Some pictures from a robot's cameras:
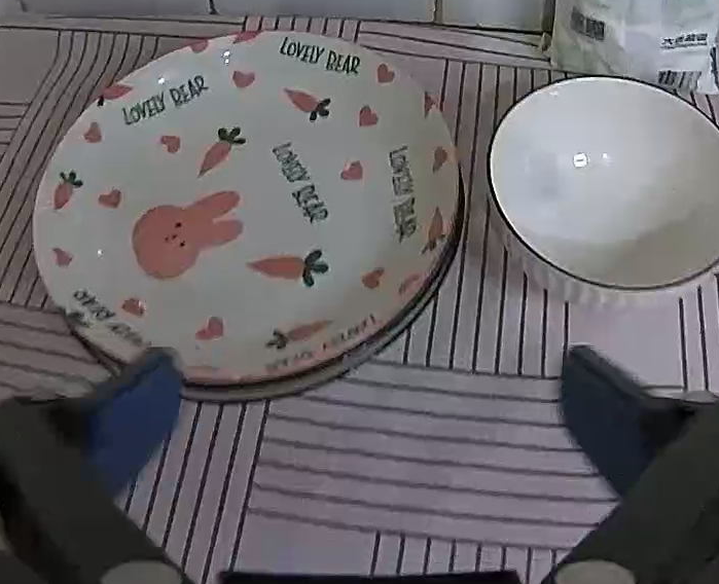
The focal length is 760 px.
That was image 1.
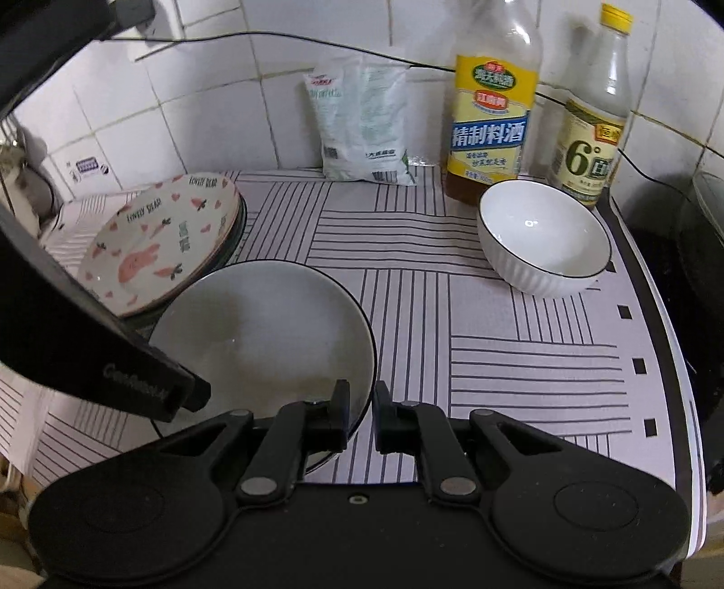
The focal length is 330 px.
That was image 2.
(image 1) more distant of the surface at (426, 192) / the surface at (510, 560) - The surface at (426, 192).
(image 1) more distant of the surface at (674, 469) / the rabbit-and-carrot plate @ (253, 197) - The rabbit-and-carrot plate @ (253, 197).
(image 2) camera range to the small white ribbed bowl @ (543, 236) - 11in.
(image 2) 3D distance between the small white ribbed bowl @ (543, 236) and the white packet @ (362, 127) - 8in.
